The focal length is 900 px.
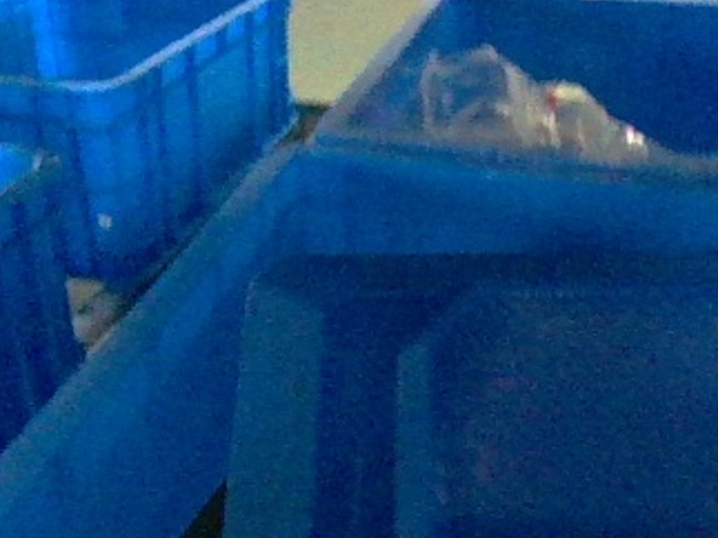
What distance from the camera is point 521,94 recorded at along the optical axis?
0.720 meters

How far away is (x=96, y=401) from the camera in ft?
1.069

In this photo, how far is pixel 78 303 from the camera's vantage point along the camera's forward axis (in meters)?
0.687

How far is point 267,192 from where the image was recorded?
0.488 meters

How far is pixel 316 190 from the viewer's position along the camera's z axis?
0.532 m

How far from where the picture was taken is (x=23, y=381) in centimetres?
51.5

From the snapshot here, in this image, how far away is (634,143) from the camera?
770 mm

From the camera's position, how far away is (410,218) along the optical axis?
52.8 cm
